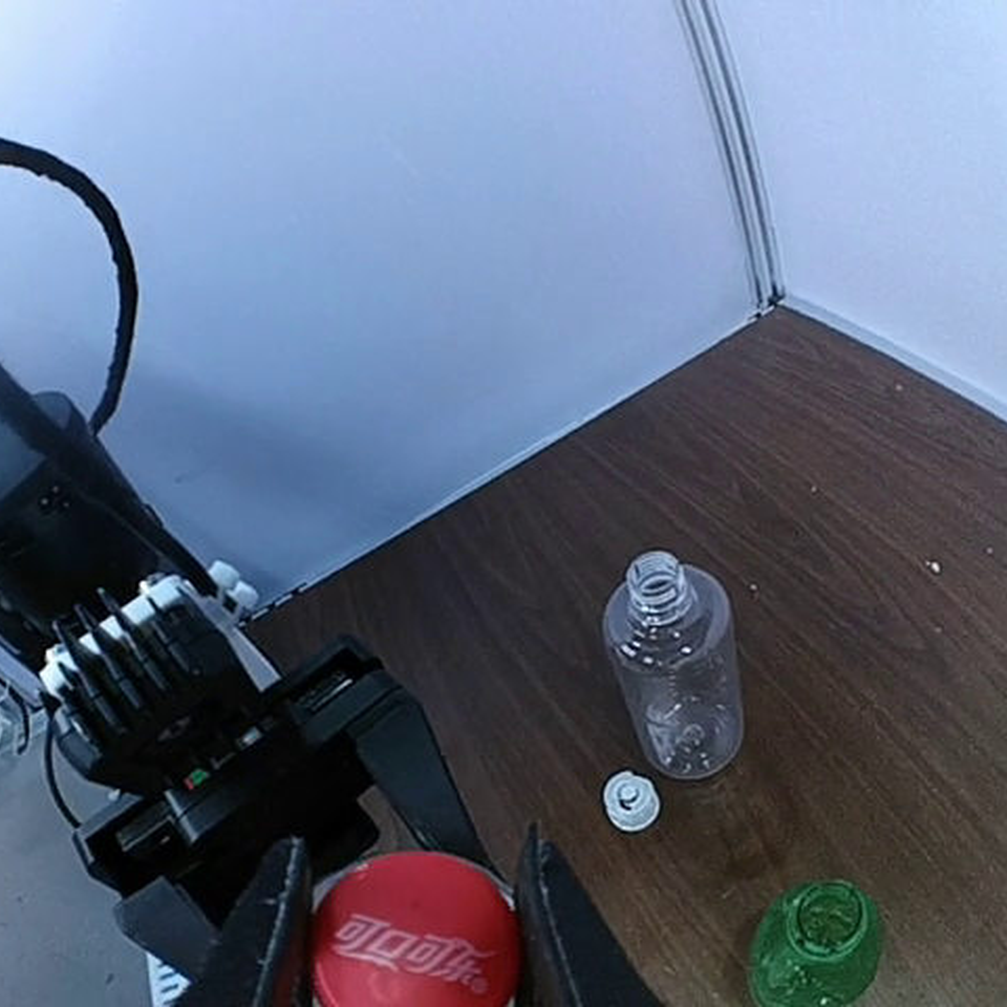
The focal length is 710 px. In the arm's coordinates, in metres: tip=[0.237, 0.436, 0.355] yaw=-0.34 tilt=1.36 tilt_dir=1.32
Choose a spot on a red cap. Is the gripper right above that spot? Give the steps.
Red cap: pixel (416, 928)
Spot straight below the gripper: (412, 881)
Gap right in the image ~ 0.005 m
Gap up in the image ~ -0.012 m
Image right, in the arm's axes = (cos(yaw), sin(yaw)) = (cos(-0.34), sin(-0.34)) = (0.943, -0.333)
Image up, in the arm's axes = (-sin(yaw), cos(yaw)) = (0.333, 0.943)
Move = gap right * image right + gap up * image up = 0.005 * (0.943, -0.333) + (-0.012) * (0.333, 0.943) = (0.001, -0.013) m
Target = tip + move = (0.237, 0.436) + (0.001, -0.013) = (0.238, 0.423) m
Length of the move = sqrt(0.001**2 + (-0.013)**2) = 0.013 m
Lined up (within 0.02 m)? 0.013 < 0.02, so yes
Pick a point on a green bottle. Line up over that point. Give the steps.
Green bottle: pixel (817, 949)
Spot straight below the gripper: (412, 881)
Gap right in the image ~ 0.075 m
Gap up in the image ~ 0.013 m, ignoring height (the point only appears below the landing spot because of the viewpoint)
Image right, in the arm's axes = (cos(yaw), sin(yaw)) = (cos(-0.34), sin(-0.34)) = (0.943, -0.333)
Image up, in the arm's axes = (-sin(yaw), cos(yaw)) = (0.333, 0.943)
Move = gap right * image right + gap up * image up = 0.075 * (0.943, -0.333) + 0.013 * (0.333, 0.943) = (0.075, -0.013) m
Target = tip + move = (0.237, 0.436) + (0.075, -0.013) = (0.312, 0.423) m
Length of the move = sqrt(0.075**2 + (-0.013)**2) = 0.076 m
Lined up before moving (within 0.02 m)? 0.076 >= 0.02, so no
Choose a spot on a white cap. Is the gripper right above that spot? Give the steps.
White cap: pixel (630, 796)
Spot straight below the gripper: (412, 881)
Gap right in the image ~ 0.011 m
Gap up in the image ~ 0.162 m
Image right, in the arm's axes = (cos(yaw), sin(yaw)) = (cos(-0.34), sin(-0.34)) = (0.943, -0.333)
Image up, in the arm's axes = (-sin(yaw), cos(yaw)) = (0.333, 0.943)
Move = gap right * image right + gap up * image up = 0.011 * (0.943, -0.333) + 0.162 * (0.333, 0.943) = (0.064, 0.149) m
Target = tip + move = (0.237, 0.436) + (0.064, 0.149) = (0.301, 0.585) m
Length of the move = sqrt(0.064**2 + 0.149**2) = 0.162 m
Lined up (within 0.02 m)? 0.162 >= 0.02, so no
